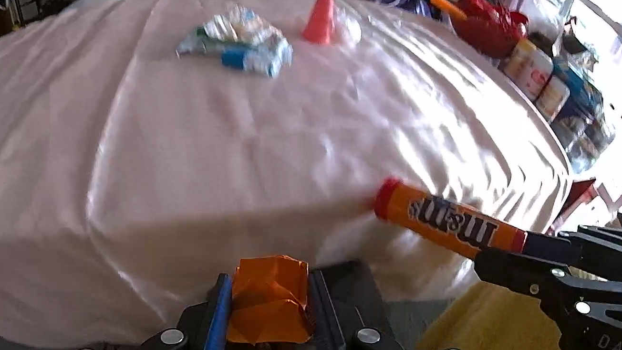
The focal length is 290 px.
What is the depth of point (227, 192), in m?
0.181
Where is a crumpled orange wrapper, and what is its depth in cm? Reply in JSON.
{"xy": [271, 306], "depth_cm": 10.9}
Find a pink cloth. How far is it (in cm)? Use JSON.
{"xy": [223, 148], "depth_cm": 20.1}
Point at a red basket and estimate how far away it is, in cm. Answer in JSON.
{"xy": [488, 27], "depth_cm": 40.3}
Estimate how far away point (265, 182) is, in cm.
18.8
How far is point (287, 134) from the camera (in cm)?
21.7
